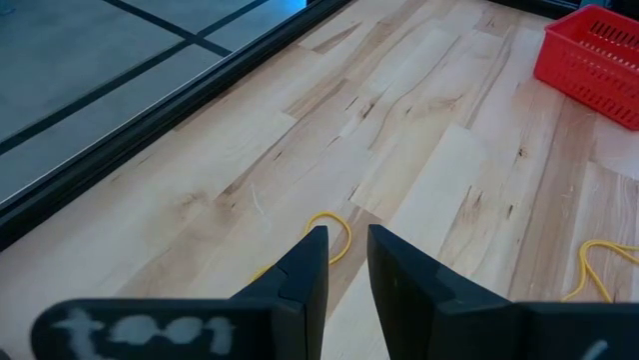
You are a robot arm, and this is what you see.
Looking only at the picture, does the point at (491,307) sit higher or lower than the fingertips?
lower

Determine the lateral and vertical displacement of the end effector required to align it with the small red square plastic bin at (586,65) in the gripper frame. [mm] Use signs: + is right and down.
[275, -57]

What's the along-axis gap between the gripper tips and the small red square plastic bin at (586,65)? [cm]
27.3

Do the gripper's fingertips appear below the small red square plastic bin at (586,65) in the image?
yes

